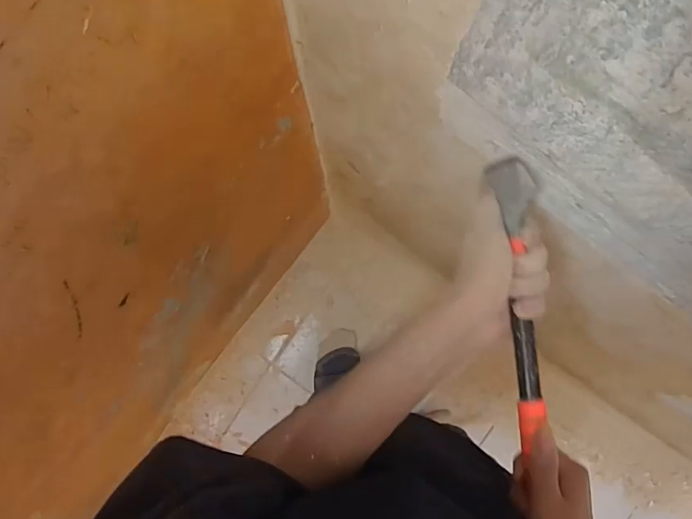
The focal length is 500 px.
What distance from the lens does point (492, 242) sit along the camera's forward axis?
0.380 m

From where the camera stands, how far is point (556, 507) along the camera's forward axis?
0.348 m

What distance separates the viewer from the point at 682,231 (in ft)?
0.960

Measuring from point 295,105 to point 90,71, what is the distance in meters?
0.382

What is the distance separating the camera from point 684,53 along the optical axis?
168 millimetres

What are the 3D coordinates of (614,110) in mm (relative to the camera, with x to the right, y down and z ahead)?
(148, -83, 243)

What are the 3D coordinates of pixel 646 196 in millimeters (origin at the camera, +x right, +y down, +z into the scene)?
(199, -40, 291)

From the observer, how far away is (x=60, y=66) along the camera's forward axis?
0.267 meters

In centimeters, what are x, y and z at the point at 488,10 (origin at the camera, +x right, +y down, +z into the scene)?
(7.6, -14.1, 25.1)

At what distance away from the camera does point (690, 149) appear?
0.217 metres

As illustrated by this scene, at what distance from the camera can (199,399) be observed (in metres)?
1.357

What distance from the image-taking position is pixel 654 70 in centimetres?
19.2

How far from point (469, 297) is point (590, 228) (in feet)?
0.435

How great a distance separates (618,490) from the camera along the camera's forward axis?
4.455 feet
